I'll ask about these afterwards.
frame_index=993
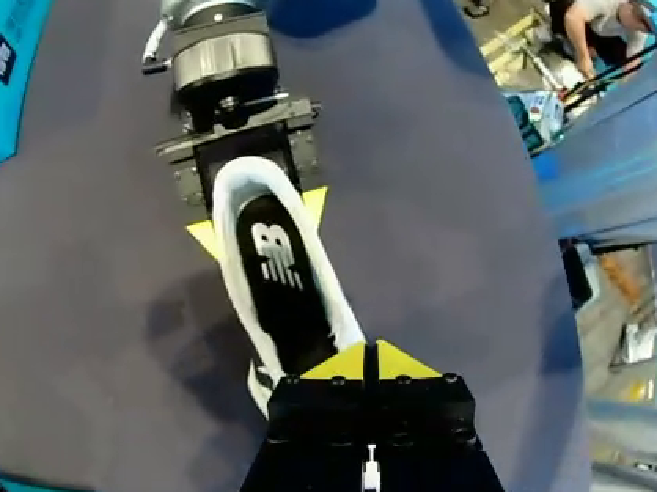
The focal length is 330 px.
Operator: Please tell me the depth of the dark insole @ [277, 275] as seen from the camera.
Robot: Looks like 26.6 cm.
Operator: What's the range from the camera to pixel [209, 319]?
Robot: 28.7 cm from the camera.
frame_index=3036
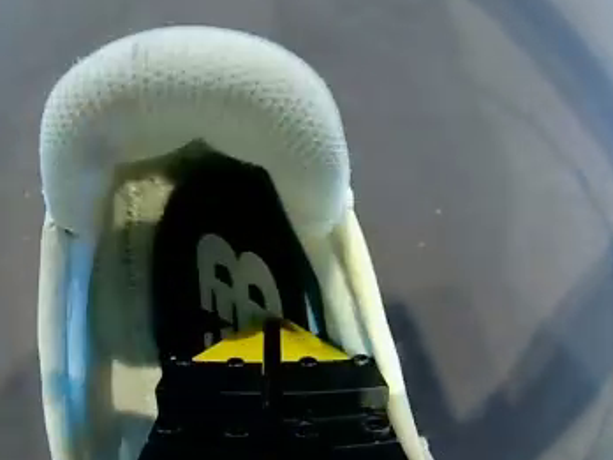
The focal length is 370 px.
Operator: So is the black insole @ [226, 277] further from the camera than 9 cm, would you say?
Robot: Yes
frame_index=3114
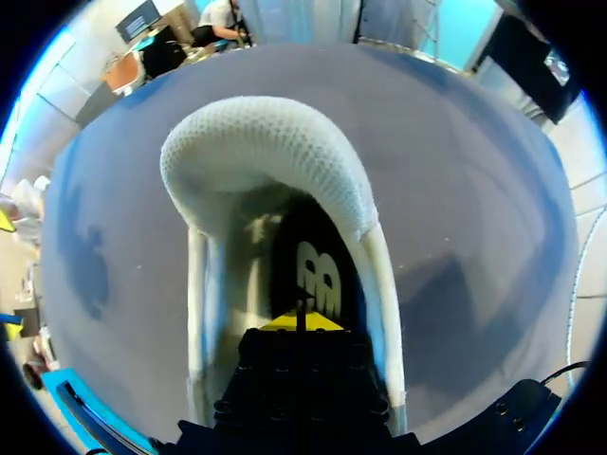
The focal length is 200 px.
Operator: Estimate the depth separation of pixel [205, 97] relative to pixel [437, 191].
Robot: Just about 3.3 cm.
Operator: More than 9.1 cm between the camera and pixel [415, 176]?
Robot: Yes
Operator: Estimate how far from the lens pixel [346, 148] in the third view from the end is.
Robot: It's about 32.5 cm away.
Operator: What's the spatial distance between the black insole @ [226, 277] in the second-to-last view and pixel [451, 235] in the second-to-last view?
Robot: They're about 12.1 cm apart.
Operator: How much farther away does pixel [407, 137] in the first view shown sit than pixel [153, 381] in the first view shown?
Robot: That's about 6.7 cm.
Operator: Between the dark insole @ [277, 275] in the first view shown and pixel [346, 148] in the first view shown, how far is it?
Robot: About 14.7 cm apart.
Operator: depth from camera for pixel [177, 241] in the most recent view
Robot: Its depth is about 15.2 cm.
